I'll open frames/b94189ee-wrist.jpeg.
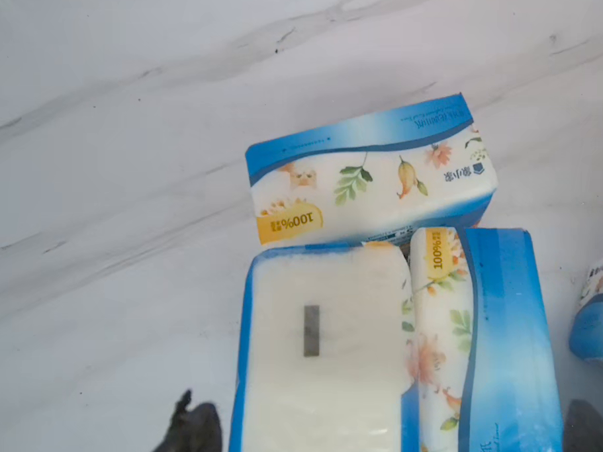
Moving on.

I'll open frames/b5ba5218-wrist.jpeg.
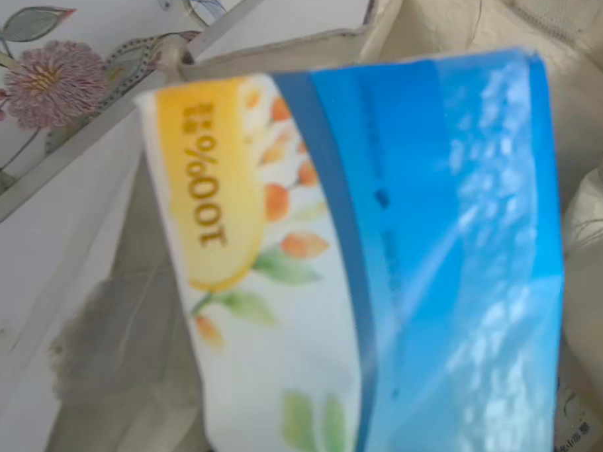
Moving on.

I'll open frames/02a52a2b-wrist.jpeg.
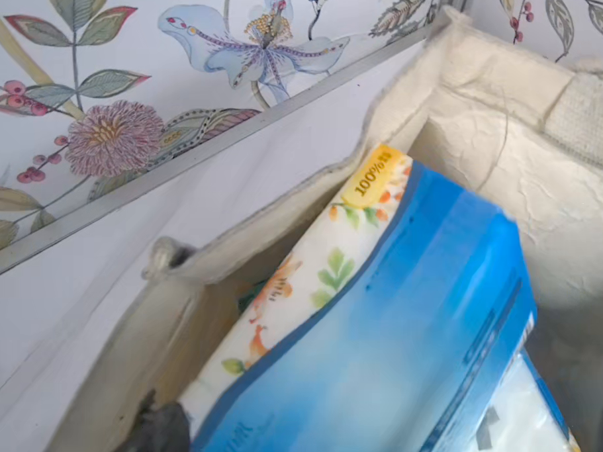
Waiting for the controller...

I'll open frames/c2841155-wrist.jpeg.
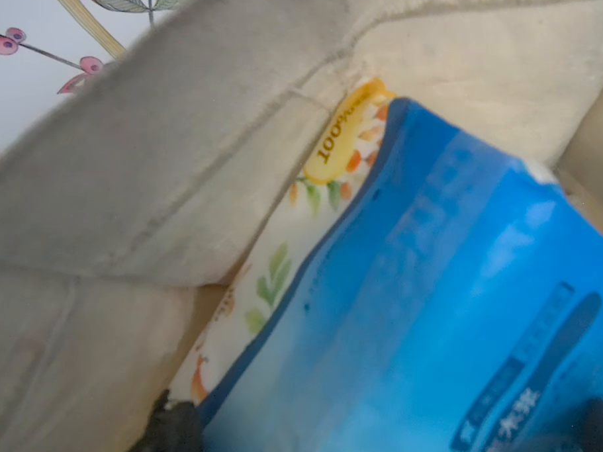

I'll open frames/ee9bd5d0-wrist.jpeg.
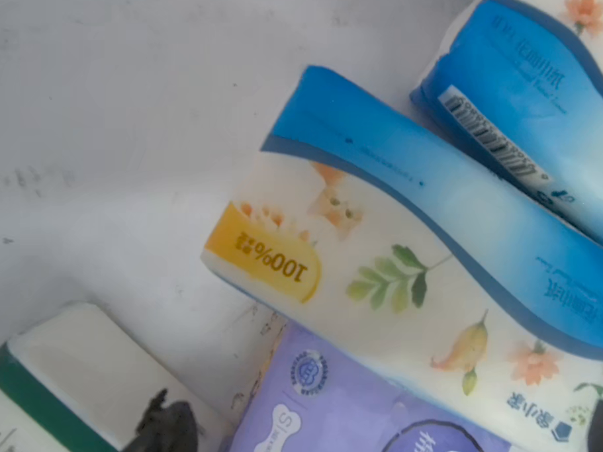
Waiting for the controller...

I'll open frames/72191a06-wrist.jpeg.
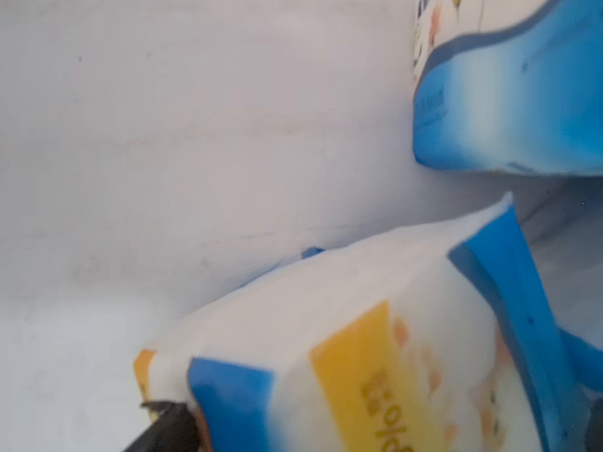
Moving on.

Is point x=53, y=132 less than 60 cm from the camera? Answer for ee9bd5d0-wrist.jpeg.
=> yes
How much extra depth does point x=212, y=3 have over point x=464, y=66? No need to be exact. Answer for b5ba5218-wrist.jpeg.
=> 47 cm
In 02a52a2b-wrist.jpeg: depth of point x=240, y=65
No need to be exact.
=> 50 cm
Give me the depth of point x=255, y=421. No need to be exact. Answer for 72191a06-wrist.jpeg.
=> 8 cm
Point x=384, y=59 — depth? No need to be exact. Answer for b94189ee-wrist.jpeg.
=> 36 cm
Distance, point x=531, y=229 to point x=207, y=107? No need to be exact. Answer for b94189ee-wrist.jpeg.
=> 27 cm
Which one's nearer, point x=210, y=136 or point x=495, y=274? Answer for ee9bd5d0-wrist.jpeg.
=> point x=495, y=274
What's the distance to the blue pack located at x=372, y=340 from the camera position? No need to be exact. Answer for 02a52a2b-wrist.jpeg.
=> 15 cm
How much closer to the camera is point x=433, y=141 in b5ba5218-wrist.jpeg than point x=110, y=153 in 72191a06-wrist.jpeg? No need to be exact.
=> 10 cm
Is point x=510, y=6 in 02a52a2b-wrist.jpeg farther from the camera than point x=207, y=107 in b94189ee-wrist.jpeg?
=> yes
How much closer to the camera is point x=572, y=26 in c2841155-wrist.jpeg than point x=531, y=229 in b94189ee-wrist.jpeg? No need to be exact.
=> 21 cm
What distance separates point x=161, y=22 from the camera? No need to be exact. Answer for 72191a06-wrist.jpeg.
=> 16 cm
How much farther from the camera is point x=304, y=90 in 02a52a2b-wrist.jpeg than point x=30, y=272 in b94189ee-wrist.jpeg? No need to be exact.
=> 21 cm
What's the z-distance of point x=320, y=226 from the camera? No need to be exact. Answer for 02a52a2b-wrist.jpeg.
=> 16 cm
